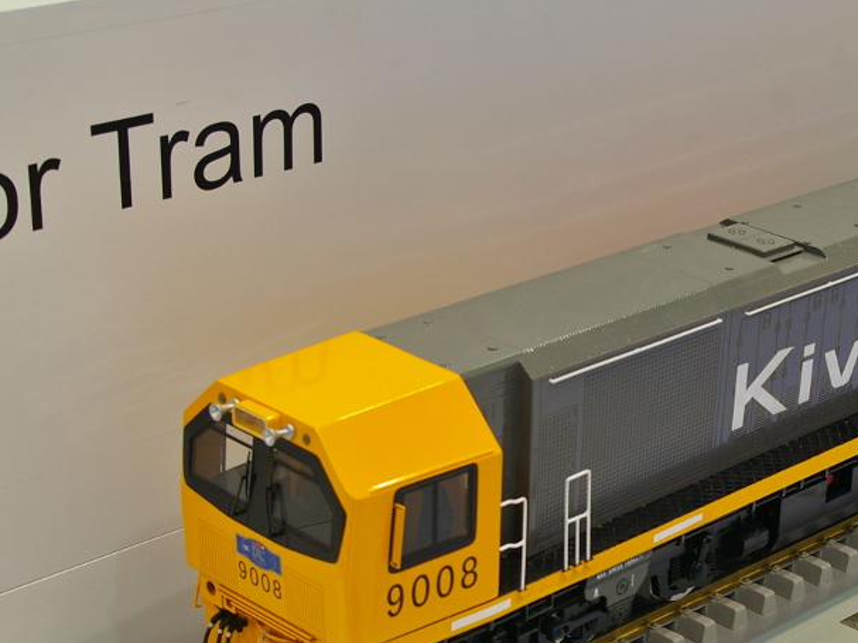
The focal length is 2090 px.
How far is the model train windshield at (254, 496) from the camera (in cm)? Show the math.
Edge pixels: (185, 443), (343, 523)
Physical size ≈ 8.3 cm
Size in the image = √((343 - 185)² + (523 - 443)²) = 177 px
Distance = focal length × physical size / size in the image = 2090 × 8.3 / 177 = 98.0 cm
